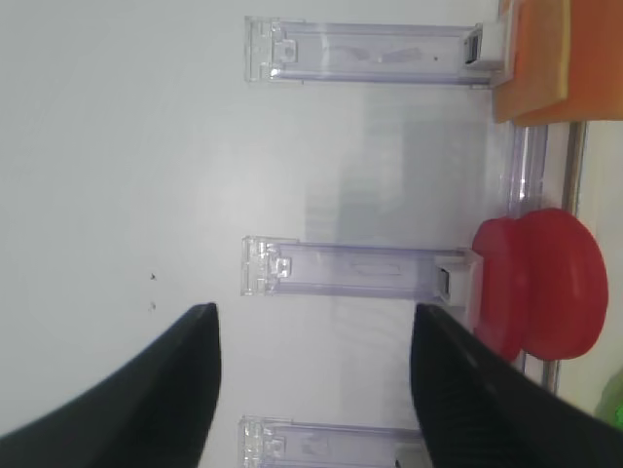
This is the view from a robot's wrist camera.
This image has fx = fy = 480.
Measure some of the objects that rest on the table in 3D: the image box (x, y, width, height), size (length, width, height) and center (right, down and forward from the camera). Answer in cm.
1. clear plastic rail: [246, 14, 269, 72], [15.3, 3.7, 4.2], [3.4, -11.0, 27.6] cm
2. clear plastic rail: [241, 236, 241, 73], [14.4, 4.0, 4.7], [2.5, 2.7, 29.6] cm

